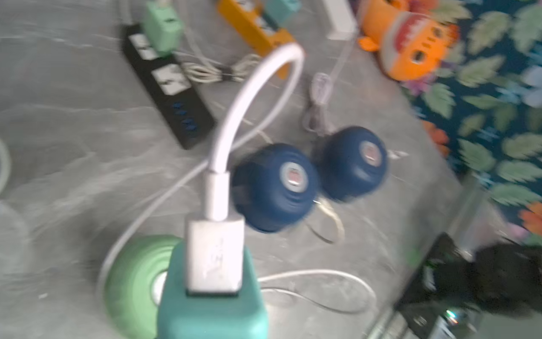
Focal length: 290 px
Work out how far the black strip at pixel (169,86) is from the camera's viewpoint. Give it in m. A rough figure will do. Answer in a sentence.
The black strip at pixel (169,86) has a depth from the camera of 0.35 m.
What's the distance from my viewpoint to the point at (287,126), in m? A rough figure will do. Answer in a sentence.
The z-distance from the camera to the point at (287,126) is 0.48 m.
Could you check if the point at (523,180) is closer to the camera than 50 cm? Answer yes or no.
no
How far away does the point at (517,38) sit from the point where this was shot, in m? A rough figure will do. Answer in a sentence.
Relative to the camera, the point at (517,38) sits at a depth of 0.64 m.
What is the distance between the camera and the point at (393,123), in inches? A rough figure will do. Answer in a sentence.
The point at (393,123) is at a depth of 25 in.
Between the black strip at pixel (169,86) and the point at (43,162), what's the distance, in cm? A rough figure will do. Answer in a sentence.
The point at (43,162) lies at a distance from the black strip at pixel (169,86) of about 17 cm.
